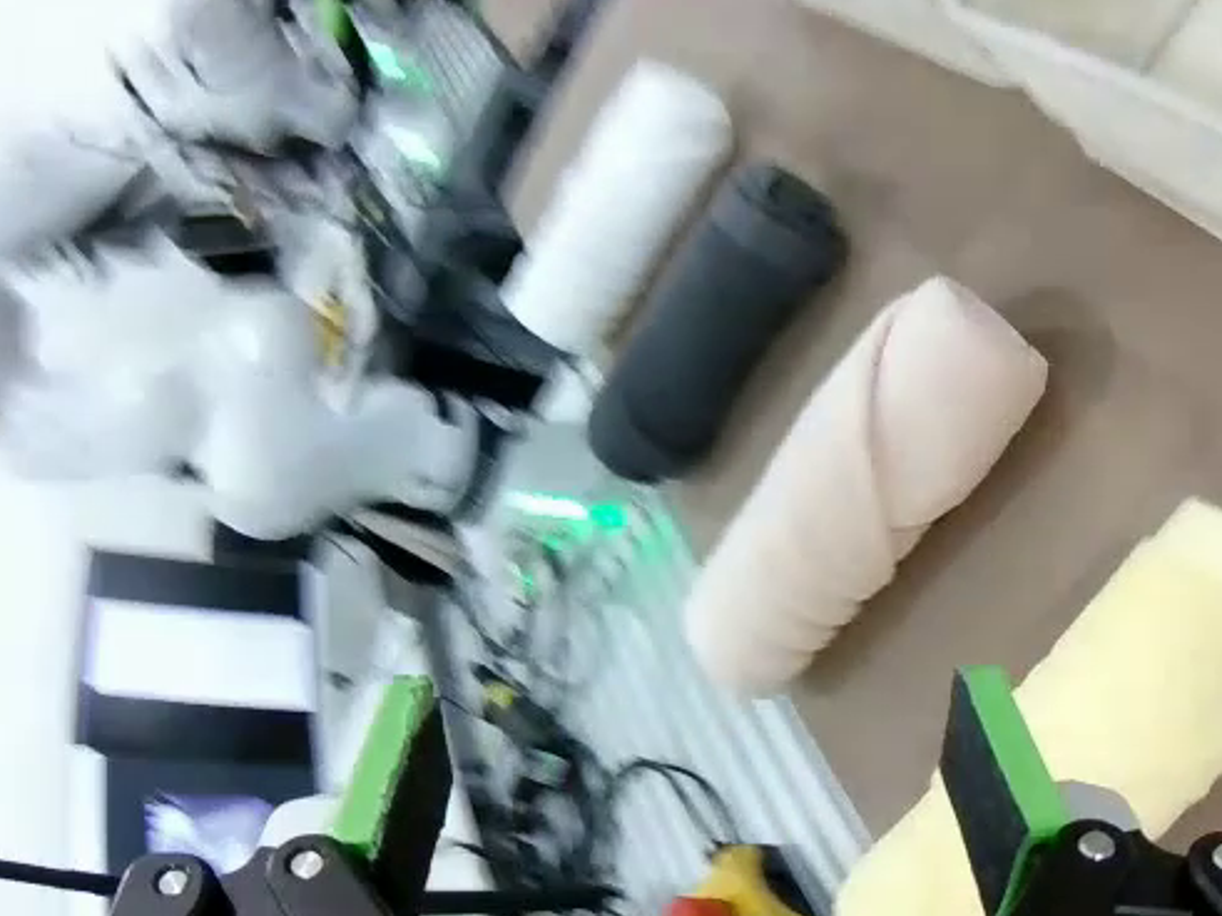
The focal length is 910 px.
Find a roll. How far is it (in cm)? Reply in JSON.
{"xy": [924, 401], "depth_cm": 35.9}
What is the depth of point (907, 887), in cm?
29.7
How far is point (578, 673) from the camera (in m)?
0.888
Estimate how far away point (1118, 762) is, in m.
0.253
